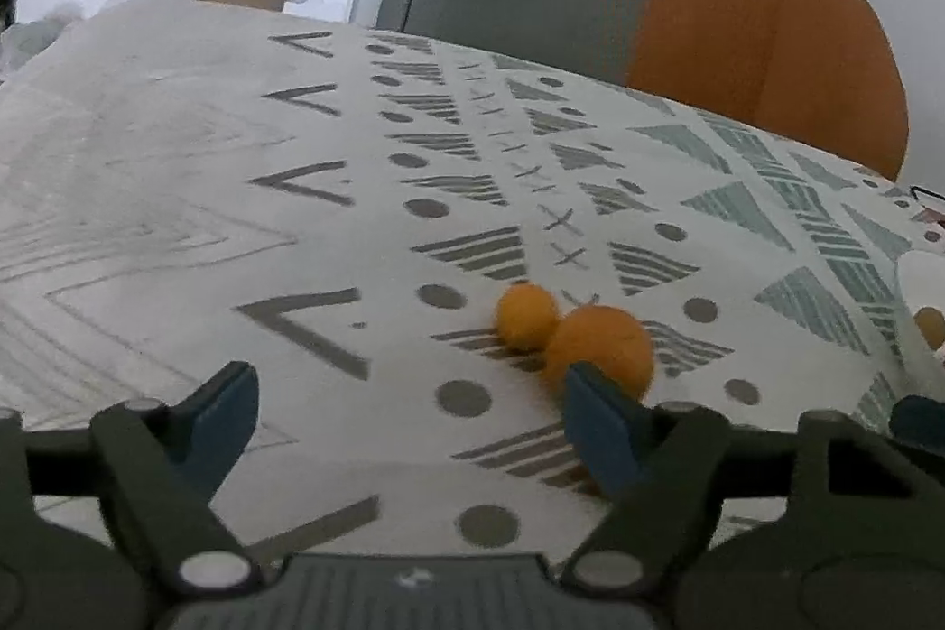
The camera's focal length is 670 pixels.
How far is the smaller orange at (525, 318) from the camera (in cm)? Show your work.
Physical size ≈ 2.5 cm
Edge pixels: (515, 351), (537, 285)
Size in pixels = √((537 - 515)² + (351 - 285)²) = 70 px
Depth = focal length · physical size / size in pixels = 670 · 2.5 / 70 = 23.9 cm
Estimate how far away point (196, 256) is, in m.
0.230
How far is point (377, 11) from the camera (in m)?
1.644
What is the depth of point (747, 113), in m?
0.790
